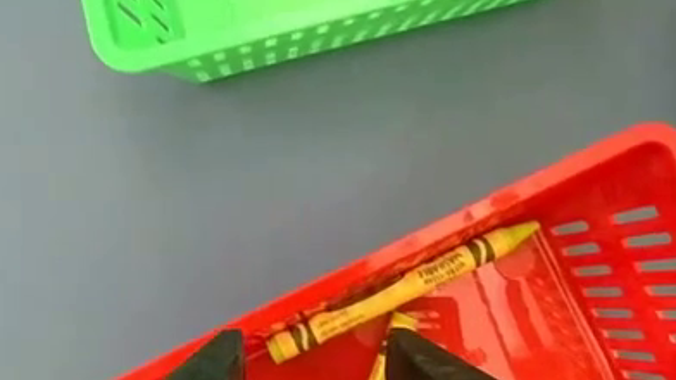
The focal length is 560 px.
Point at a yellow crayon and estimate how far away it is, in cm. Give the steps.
Pixel: (497, 244)
Edge pixels: (269, 352), (537, 224)
Apparent size = √((537 − 269)² + (352 − 224)²) = 297 px
True size ≈ 9.1 cm
Depth = focal length × true size ÷ apparent size = 560 × 9.1 ÷ 297 = 17.2 cm
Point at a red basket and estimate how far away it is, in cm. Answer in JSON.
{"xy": [616, 320], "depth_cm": 16.4}
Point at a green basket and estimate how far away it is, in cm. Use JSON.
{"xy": [202, 14], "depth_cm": 18.2}
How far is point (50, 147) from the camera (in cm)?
18.7
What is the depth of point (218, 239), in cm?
18.4
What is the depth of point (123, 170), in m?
0.186
